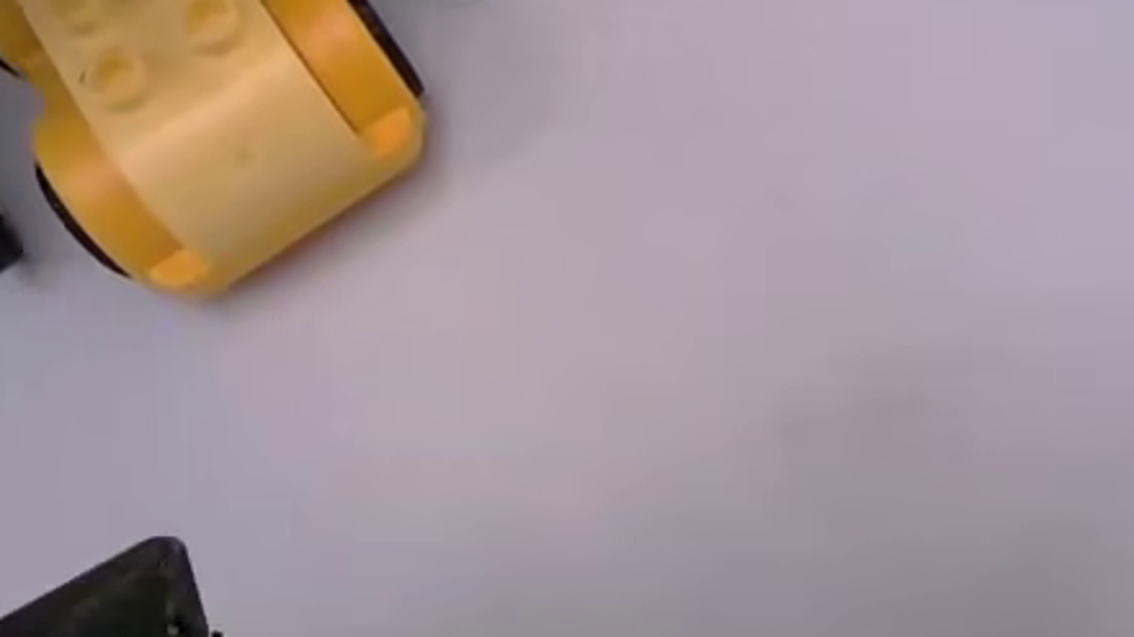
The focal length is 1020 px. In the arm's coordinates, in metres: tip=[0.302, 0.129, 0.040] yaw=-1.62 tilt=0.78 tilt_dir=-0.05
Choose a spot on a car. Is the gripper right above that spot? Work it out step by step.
Car: at (181, 32)
Going straight down, the gripper lands at: (693, 584)
Offset right in the image ≈ -0.079 m
Offset up in the image ≈ 0.081 m
Image right, in the arm's axes = (cos(yaw), sin(yaw)) = (cos(-1.62), sin(-1.62)) = (-0.049, -0.999)
Image up, in the arm's axes = (-sin(yaw), cos(yaw)) = (0.999, -0.049)
Move = offset right × image right + offset up × image up = -0.079 × (-0.049, -0.999) + 0.081 × (0.999, -0.049) = (0.085, 0.075) m
Target = tip + move = (0.302, 0.129) + (0.085, 0.075) = (0.387, 0.204) m
Distance to move = √(0.085² + 0.075²) = 0.113 m
Lined up (within 0.02 m)? 0.113 ≥ 0.02, so no
